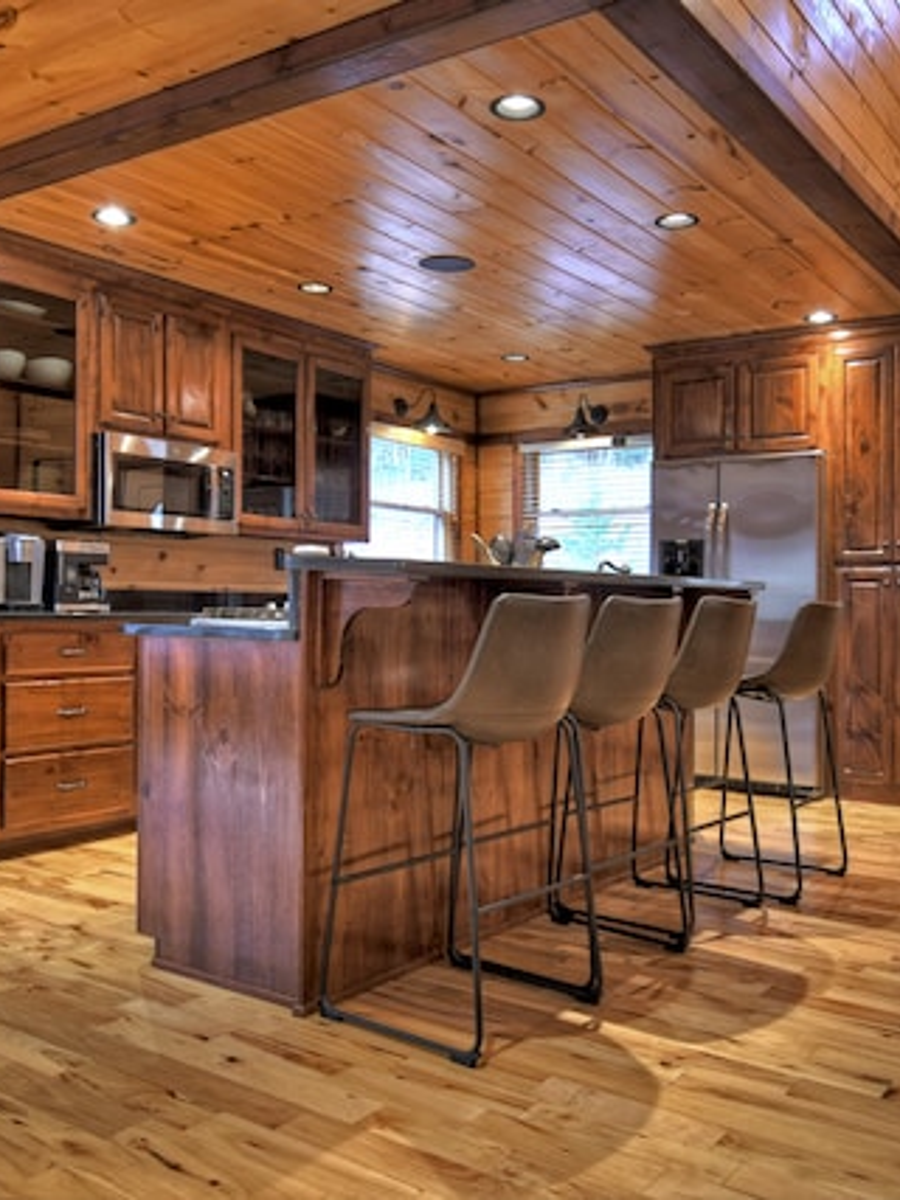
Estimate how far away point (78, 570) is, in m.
4.672
